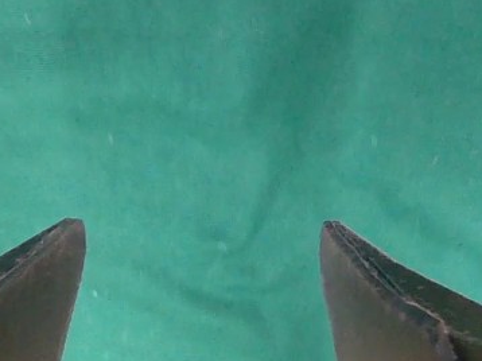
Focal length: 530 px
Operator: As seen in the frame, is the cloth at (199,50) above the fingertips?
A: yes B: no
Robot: A
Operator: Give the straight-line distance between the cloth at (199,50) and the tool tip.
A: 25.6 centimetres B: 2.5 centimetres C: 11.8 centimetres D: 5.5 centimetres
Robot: C
